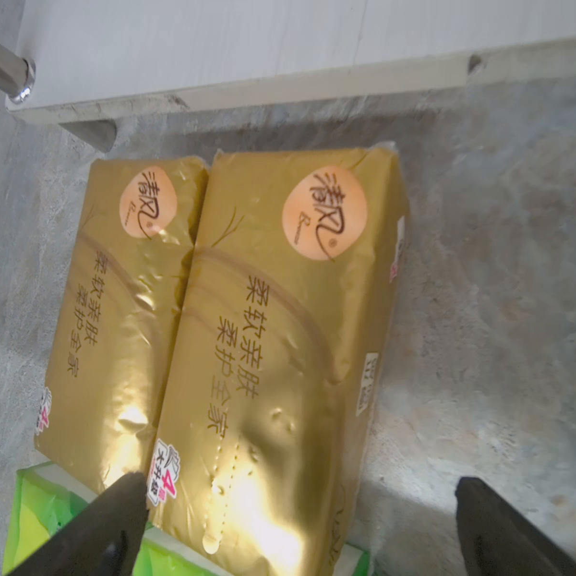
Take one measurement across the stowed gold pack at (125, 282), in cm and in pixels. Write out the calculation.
Real size: about 15.4 cm
Opposite edges: (84, 484), (151, 160)
Size in pixels = sqrt((151 - 84)^2 + (484 - 160)^2) = 331 px
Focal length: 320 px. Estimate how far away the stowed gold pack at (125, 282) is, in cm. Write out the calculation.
Depth = focal length * real size / size in pixels = 320 * 15.4 / 331 = 14.9 cm
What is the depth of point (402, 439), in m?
0.169
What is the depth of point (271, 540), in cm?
12.1
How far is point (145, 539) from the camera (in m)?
0.154
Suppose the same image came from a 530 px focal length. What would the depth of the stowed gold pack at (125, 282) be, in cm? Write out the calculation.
Depth = focal length * real size / size in pixels = 530 * 15.4 / 331 = 24.7 cm
